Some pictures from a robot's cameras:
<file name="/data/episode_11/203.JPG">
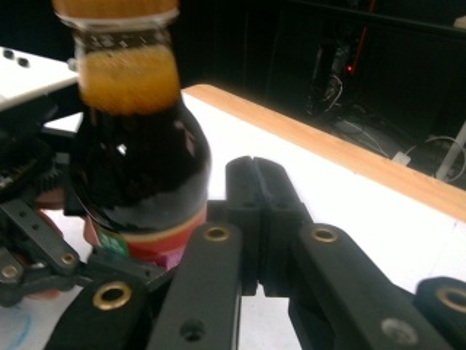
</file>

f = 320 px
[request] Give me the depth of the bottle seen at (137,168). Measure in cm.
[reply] 12.5 cm
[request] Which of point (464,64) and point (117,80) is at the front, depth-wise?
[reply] point (117,80)
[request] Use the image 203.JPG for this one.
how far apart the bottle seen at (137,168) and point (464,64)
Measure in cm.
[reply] 164.0 cm
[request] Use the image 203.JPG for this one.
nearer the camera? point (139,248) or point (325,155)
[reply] point (139,248)
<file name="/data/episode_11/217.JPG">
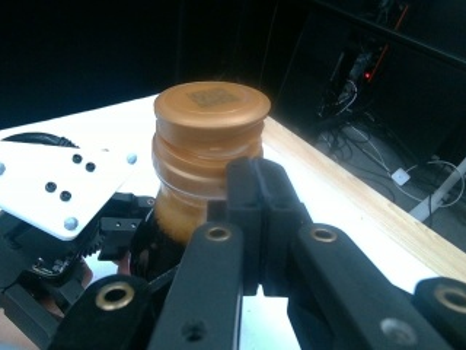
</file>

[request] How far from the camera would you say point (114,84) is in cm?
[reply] 108.4 cm
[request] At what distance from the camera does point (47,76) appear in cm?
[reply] 90.5 cm
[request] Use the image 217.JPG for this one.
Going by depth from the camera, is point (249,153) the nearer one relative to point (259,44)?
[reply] yes
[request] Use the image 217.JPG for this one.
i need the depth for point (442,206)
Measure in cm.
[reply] 149.1 cm
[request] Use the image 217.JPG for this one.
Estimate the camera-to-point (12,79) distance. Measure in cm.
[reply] 84.1 cm
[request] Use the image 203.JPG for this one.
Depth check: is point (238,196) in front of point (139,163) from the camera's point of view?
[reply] yes
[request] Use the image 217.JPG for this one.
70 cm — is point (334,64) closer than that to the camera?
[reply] no
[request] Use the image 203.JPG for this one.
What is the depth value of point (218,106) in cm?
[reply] 58.1 cm
